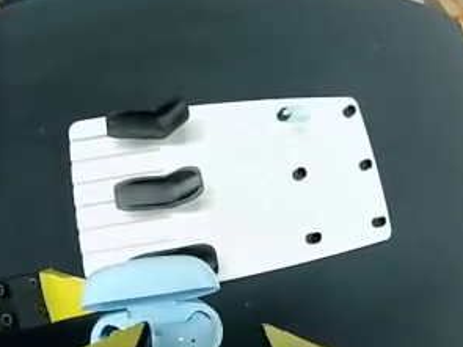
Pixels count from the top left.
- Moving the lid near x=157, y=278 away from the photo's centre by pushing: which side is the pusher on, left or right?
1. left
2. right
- 2.
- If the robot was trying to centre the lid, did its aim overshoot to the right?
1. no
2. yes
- 2.
